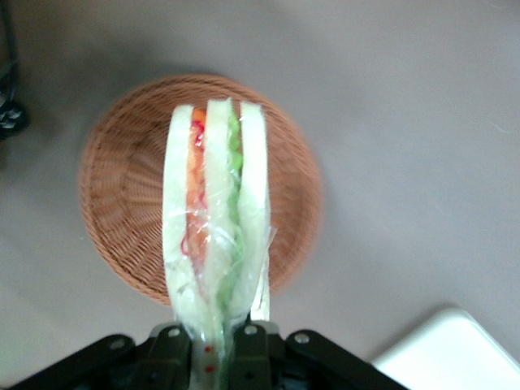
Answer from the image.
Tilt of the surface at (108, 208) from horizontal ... 56°
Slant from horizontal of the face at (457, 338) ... 1°
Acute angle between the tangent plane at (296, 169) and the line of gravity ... 29°
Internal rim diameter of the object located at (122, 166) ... 27 cm
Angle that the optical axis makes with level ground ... 75°
